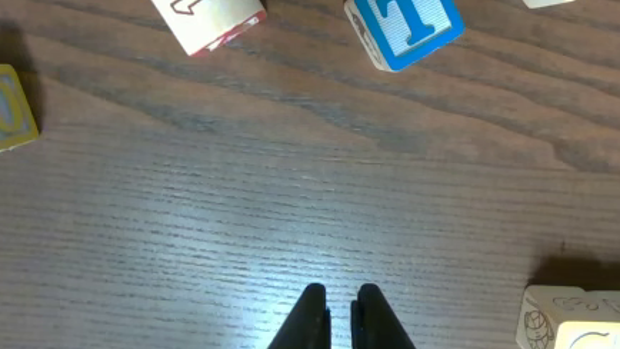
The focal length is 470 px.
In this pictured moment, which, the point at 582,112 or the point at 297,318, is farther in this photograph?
the point at 582,112

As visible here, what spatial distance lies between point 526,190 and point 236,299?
0.138 metres

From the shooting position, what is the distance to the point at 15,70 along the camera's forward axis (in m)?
0.183

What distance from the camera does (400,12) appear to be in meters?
0.153

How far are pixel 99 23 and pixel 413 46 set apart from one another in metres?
0.120

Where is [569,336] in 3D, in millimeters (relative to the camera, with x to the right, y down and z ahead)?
(107, 67, 188)

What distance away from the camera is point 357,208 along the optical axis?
0.202 meters

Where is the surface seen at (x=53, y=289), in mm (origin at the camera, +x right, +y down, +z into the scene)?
(-109, 49, 207)

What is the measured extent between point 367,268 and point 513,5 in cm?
12.8

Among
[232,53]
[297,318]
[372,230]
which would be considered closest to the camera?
[297,318]

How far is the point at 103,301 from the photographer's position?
20.9cm

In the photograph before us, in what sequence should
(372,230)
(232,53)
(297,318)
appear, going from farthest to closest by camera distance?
(372,230), (232,53), (297,318)

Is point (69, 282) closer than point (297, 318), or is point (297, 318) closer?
point (297, 318)

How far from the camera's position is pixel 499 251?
0.210 m

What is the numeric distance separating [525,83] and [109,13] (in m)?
0.170

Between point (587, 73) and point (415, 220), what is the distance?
98 mm

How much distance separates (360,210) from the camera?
20.3 cm

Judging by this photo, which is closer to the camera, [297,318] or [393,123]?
[297,318]

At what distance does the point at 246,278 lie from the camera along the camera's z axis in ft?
0.686

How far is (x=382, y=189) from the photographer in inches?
7.89

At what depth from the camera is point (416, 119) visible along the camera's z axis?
19.3 centimetres

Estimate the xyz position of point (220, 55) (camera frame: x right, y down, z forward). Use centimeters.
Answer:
(-3.5, -4.7, 18.4)

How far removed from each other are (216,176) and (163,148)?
24 millimetres
